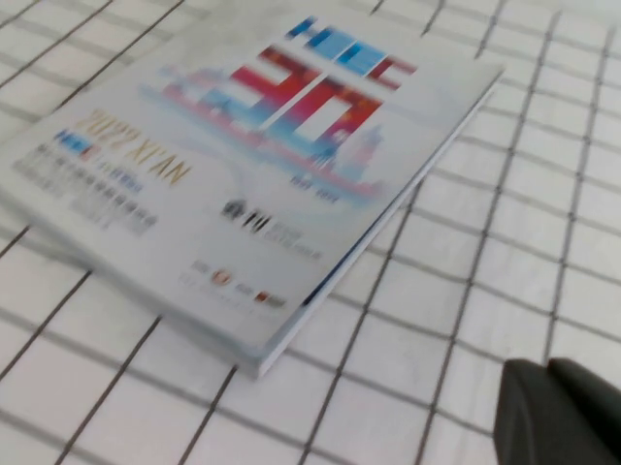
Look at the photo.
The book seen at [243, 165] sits 0.353 m from the camera.
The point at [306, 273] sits 0.302 m from the camera.
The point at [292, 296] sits 0.291 m from the camera.
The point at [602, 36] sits 0.496 m from the camera.
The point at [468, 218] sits 0.360 m from the camera.
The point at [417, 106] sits 0.402 m from the camera.
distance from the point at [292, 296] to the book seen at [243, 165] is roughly 0.101 m
